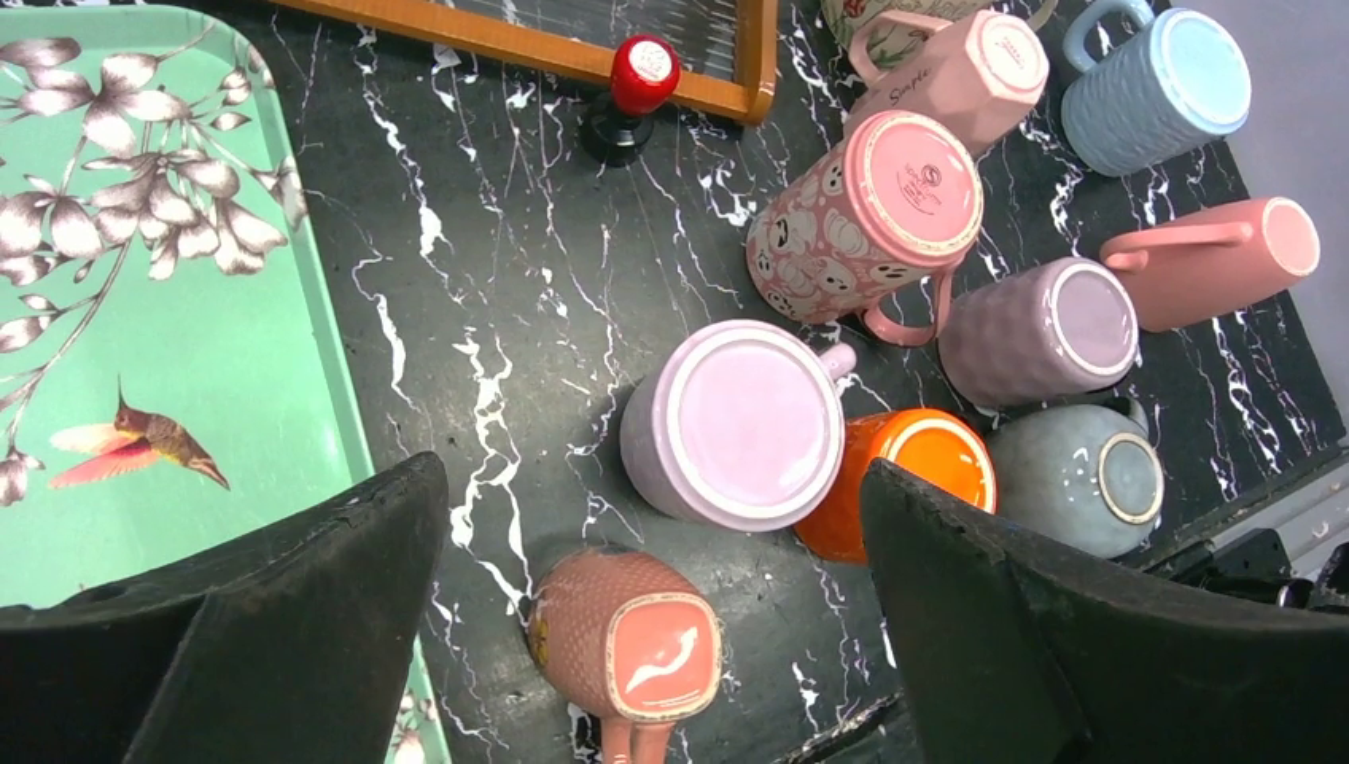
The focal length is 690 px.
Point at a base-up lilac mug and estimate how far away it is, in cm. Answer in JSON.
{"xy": [732, 414], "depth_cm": 32.6}
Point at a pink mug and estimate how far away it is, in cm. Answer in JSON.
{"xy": [869, 226], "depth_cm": 33.6}
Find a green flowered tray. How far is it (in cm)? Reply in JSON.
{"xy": [180, 417], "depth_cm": 31.8}
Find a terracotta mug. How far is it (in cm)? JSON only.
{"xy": [625, 632], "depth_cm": 27.1}
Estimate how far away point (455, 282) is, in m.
0.377
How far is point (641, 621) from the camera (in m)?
0.274
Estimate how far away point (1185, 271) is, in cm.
49.7
